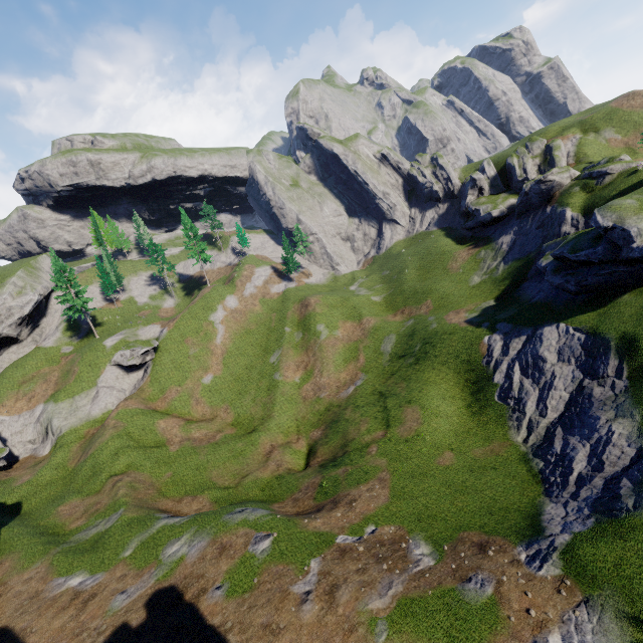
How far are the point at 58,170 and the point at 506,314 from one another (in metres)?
93.4

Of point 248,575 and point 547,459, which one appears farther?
point 547,459

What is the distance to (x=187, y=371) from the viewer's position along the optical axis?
175ft

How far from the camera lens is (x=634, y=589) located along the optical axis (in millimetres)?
13734

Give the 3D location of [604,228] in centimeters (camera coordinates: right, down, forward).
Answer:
(2429, -798, 2761)

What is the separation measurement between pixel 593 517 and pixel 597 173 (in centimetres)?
4363

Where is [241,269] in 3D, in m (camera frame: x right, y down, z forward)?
(-17.84, -11.56, 71.81)

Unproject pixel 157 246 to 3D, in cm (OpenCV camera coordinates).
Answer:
(-3561, -1622, 6969)

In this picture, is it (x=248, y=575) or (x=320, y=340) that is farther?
(x=320, y=340)

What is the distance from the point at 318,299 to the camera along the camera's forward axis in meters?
60.5

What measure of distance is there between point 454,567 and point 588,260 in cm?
2884

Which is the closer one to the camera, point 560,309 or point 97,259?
point 560,309

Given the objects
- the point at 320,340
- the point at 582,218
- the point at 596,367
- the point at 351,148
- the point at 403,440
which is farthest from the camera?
the point at 351,148

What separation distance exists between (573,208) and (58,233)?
103 metres

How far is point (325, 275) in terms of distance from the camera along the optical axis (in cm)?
7369

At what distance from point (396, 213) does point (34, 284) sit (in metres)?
76.8

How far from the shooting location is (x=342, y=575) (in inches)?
734

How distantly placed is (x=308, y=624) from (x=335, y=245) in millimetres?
69062

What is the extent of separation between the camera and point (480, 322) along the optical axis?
129 ft

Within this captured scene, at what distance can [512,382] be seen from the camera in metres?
31.5

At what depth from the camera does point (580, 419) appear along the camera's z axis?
81.2 ft

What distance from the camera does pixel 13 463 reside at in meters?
44.4

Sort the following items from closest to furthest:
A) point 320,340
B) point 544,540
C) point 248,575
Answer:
point 544,540
point 248,575
point 320,340
